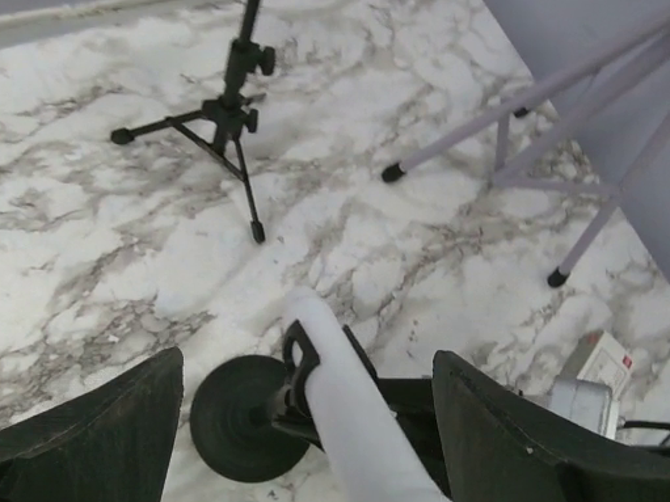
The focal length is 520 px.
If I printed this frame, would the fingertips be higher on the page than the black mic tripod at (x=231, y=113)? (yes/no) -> no
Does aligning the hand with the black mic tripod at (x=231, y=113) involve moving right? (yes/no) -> no
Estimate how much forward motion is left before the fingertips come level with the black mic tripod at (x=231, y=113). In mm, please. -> 325
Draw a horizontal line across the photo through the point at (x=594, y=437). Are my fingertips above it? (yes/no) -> yes
